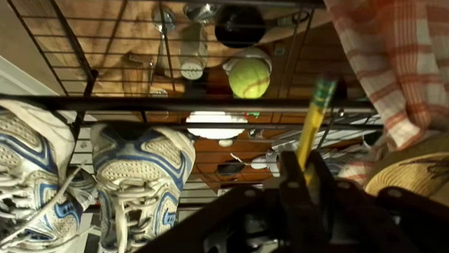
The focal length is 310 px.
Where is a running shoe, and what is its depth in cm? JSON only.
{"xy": [144, 160], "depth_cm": 27.6}
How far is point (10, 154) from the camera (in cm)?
26.2
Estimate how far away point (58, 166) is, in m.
0.306
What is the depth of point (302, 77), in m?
0.716
